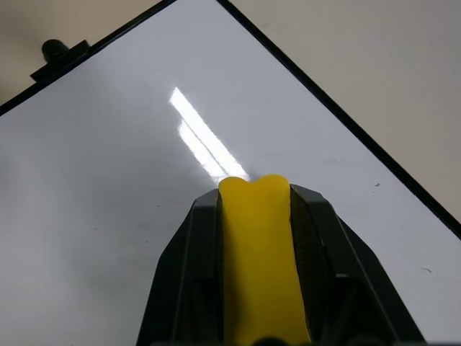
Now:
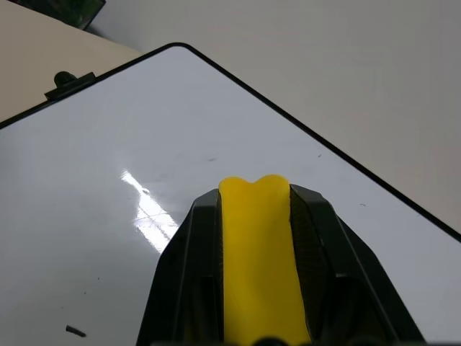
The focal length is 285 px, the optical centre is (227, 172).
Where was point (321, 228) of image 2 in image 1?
on the gripper
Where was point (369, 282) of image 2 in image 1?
on the gripper
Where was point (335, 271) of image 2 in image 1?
on the gripper
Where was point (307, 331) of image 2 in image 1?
on the gripper
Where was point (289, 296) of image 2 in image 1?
moved
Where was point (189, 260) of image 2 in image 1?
on the gripper
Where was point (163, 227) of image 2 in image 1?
hidden
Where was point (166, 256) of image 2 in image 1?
on the gripper
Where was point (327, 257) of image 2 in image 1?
on the gripper
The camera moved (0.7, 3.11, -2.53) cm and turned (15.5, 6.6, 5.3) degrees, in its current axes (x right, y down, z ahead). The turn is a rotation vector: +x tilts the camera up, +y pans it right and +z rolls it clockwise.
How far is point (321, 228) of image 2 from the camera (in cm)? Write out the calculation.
In image 1: it moves with the camera, so can't triangulate
Estimated depth ≈ 7.0 cm
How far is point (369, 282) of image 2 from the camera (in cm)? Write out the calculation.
In image 1: it moves with the camera, so can't triangulate
Estimated depth ≈ 6.1 cm
